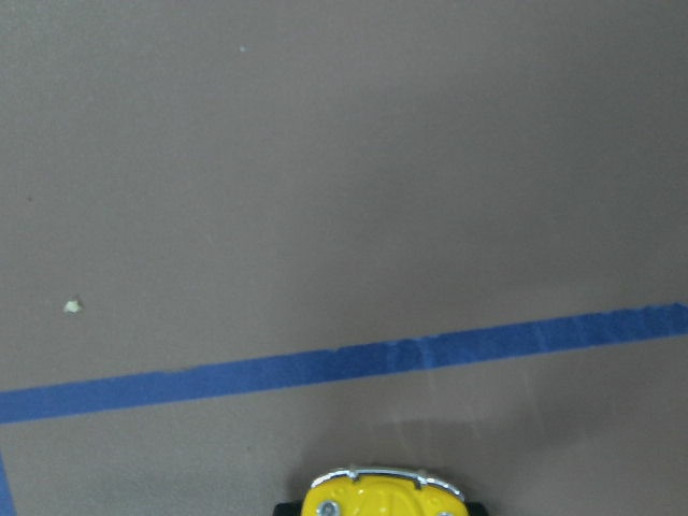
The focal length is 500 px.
The z-distance from the camera to point [641, 109] is 14 centimeters.
Relative to the camera, point [329, 255] sits at a depth of 15 centimeters.
From the viewpoint of this photo, point [142, 84] is 14 centimeters away.
The distance from the camera to point [576, 425] comes out to 15 centimeters.
